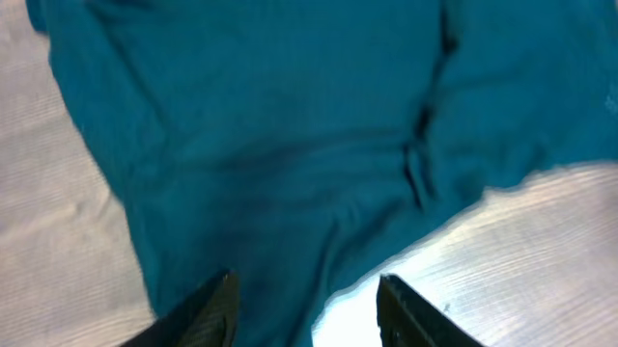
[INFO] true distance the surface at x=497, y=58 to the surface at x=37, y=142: 50 centimeters
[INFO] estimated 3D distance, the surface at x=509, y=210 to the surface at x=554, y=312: 13 centimeters
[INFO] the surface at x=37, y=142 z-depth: 32 centimeters
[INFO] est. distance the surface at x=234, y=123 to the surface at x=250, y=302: 19 centimeters
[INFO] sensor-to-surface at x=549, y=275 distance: 36 centimeters
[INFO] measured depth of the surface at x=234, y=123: 33 centimeters
